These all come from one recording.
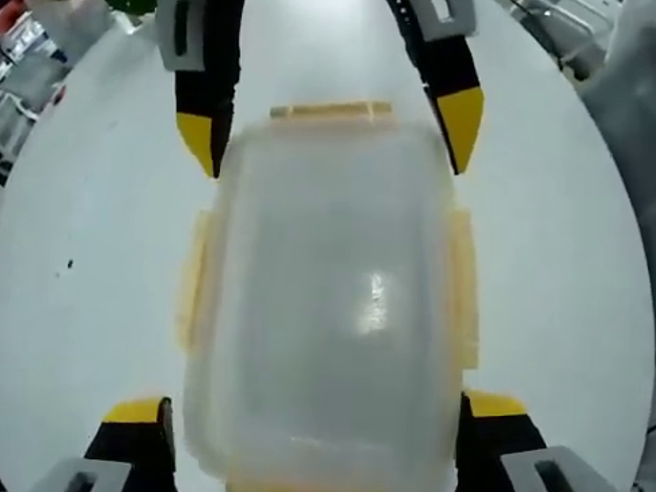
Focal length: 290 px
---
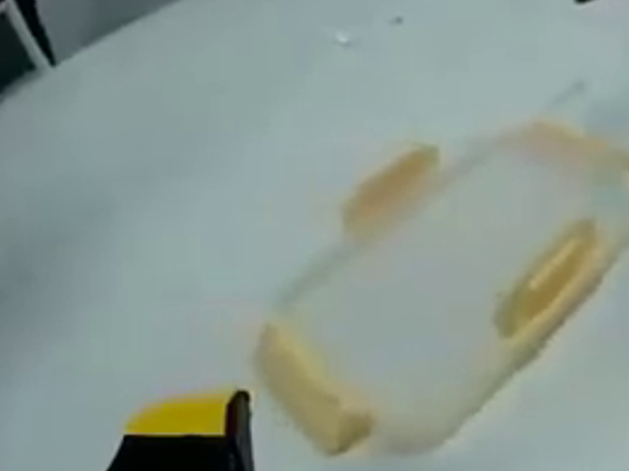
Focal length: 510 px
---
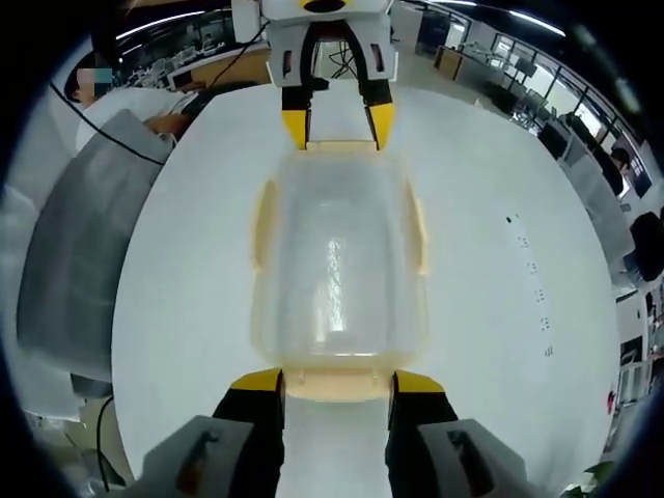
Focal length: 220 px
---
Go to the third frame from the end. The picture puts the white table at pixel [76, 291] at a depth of twenty-one centimetres.
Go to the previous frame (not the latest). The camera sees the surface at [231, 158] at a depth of thirty-seven centimetres.
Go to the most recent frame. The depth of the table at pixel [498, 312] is twenty centimetres.
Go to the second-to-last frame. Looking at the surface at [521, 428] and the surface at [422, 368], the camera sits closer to the surface at [521, 428].
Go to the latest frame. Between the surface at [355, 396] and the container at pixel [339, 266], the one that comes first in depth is the surface at [355, 396].
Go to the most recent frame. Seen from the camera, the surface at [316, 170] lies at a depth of twenty-seven centimetres.
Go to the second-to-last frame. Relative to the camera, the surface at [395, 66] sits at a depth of thirty-nine centimetres.
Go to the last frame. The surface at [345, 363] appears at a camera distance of seventeen centimetres.
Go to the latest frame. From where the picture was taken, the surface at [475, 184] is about twenty-eight centimetres away.
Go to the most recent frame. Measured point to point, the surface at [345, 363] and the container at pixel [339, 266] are nine centimetres apart.
